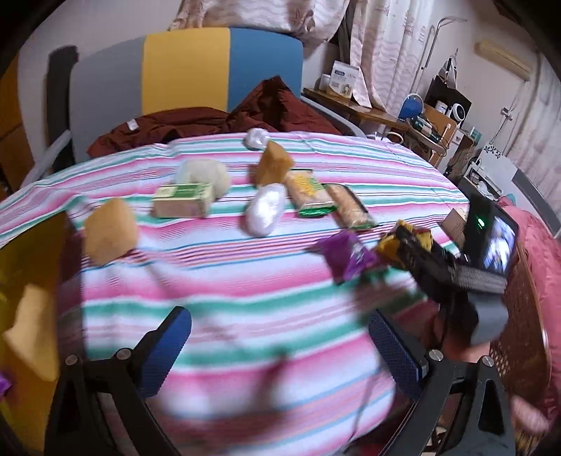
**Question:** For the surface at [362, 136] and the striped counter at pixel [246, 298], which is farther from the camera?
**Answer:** surface at [362, 136]

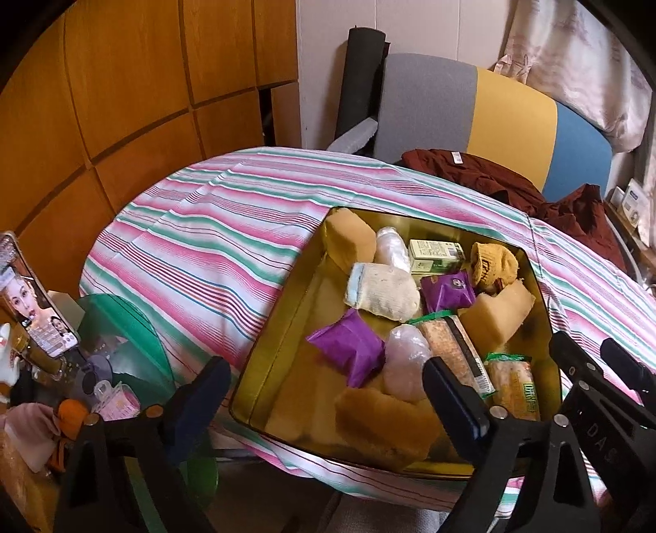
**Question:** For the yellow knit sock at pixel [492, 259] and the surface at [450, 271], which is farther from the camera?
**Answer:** surface at [450, 271]

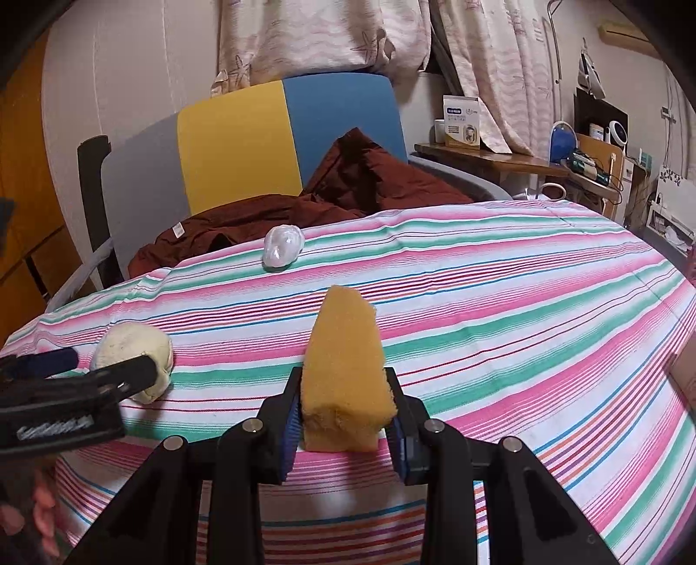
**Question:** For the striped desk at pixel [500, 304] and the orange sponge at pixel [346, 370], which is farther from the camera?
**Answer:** striped desk

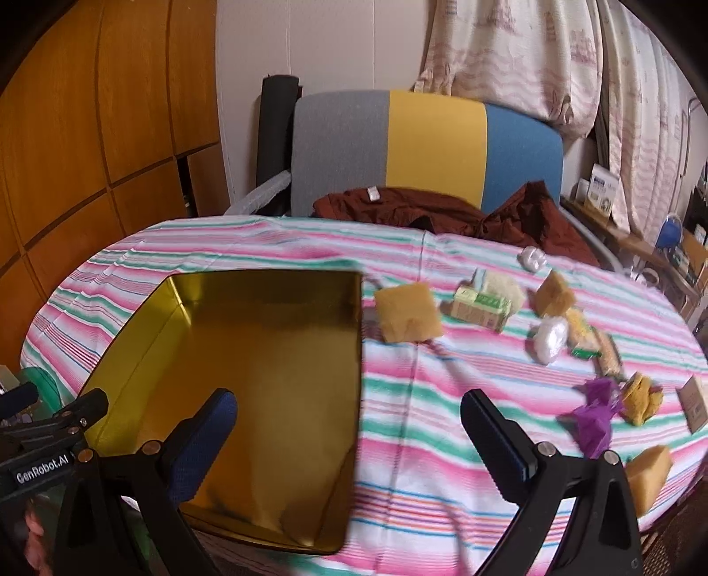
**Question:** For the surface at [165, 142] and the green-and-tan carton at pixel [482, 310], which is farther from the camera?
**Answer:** surface at [165, 142]

